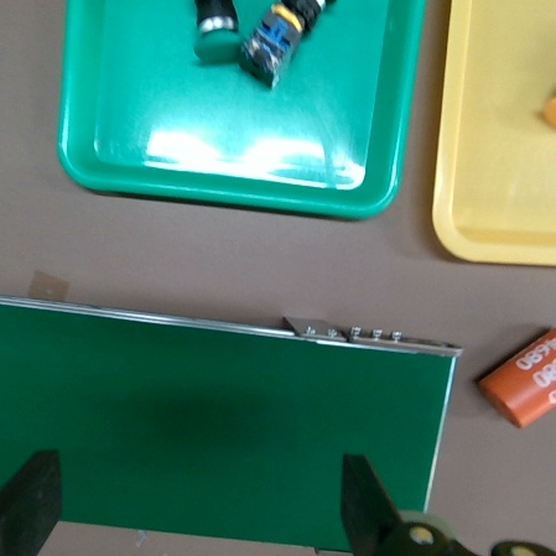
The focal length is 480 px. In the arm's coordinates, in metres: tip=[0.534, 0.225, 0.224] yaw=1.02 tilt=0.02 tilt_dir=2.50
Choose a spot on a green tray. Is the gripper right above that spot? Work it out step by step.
Green tray: at (157, 123)
Where the gripper would land: (218, 360)
Offset right in the image: about -0.046 m
Offset up in the image: about 0.171 m
Image right, in the arm's axes = (cos(yaw), sin(yaw)) = (cos(1.02), sin(1.02)) = (0.523, 0.852)
Image up, in the arm's axes = (-sin(yaw), cos(yaw)) = (-0.852, 0.523)
Move = offset right * image right + offset up * image up = -0.046 * (0.523, 0.852) + 0.171 * (-0.852, 0.523) = (-0.170, 0.050) m
New position = tip + move = (0.534, 0.225) + (-0.170, 0.050) = (0.364, 0.275) m
Distance to move = sqrt((-0.170)^2 + 0.050^2) = 0.177 m
Lined up (within 0.02 m)? 0.177 >= 0.02, so no
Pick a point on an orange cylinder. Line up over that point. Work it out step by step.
Orange cylinder: at (549, 370)
Where the gripper would land: (218, 360)
Offset right in the image: about 0.250 m
Offset up in the image: about -0.020 m
Image right, in the arm's axes = (cos(yaw), sin(yaw)) = (cos(1.02), sin(1.02)) = (0.523, 0.852)
Image up, in the arm's axes = (-sin(yaw), cos(yaw)) = (-0.852, 0.523)
Move = offset right * image right + offset up * image up = 0.250 * (0.523, 0.852) + (-0.020) * (-0.852, 0.523) = (0.148, 0.203) m
New position = tip + move = (0.534, 0.225) + (0.148, 0.203) = (0.682, 0.428) m
Distance to move = sqrt(0.148^2 + 0.203^2) = 0.251 m
Lined up to begin with (within 0.02 m)? 0.251 >= 0.02, so no
